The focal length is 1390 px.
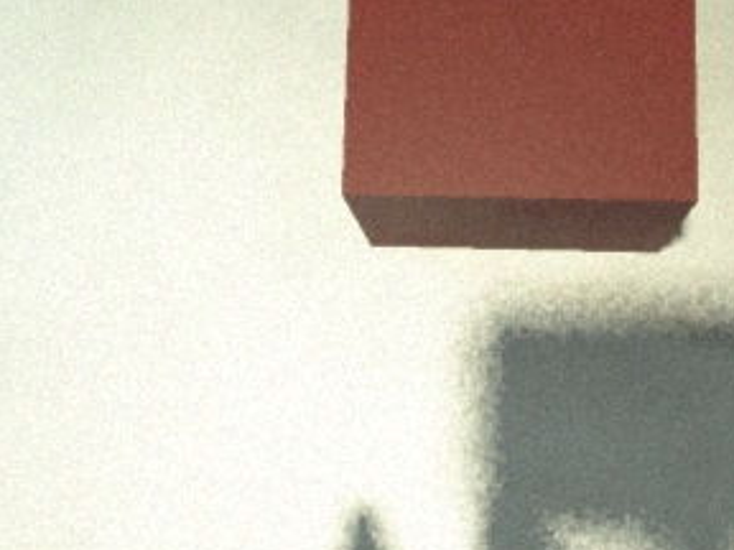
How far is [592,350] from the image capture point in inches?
9.10

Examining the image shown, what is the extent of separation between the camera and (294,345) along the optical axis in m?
0.236

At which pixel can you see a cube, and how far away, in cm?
(521,59), 19.0 cm

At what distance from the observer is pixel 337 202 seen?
0.781 feet

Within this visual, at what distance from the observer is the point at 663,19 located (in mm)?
189

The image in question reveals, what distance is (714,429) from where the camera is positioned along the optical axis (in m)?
0.228

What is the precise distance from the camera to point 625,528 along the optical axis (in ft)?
0.745

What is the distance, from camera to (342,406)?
0.766ft

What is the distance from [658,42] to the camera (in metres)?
0.189
